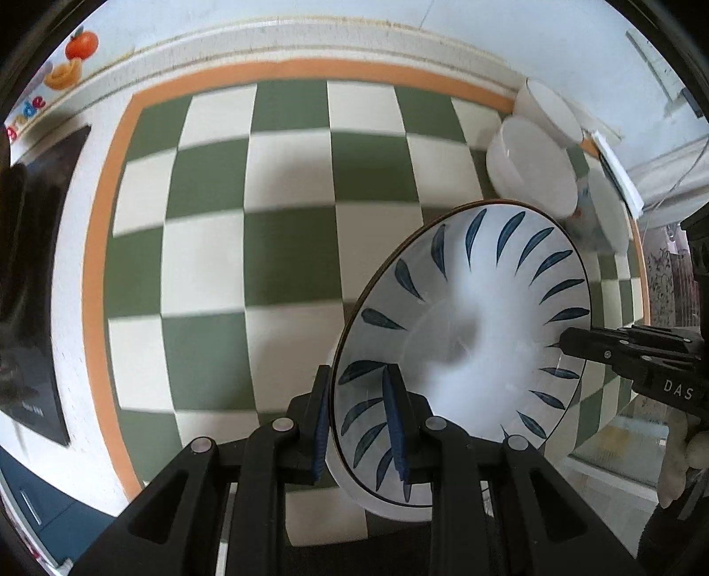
Verify: the surface at 375,178 has smaller depth from the camera than the spot at 465,346. (Y/N)

N

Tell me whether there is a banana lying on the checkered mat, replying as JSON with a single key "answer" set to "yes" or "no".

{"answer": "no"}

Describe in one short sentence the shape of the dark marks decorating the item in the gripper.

They are curved and taper to a point, like leaves or petals.

Which is nearer to us in this shot, the surface at 252,295 or the surface at 434,356?

the surface at 434,356

From where the camera sits, does the surface at 514,426 lie nearer than the surface at 441,456? (Y/N)

N

How far is the surface at 514,426 from the spot at 465,346? (in inches)

2.9 in

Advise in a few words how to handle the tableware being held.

Grip the rim firmly but gently.

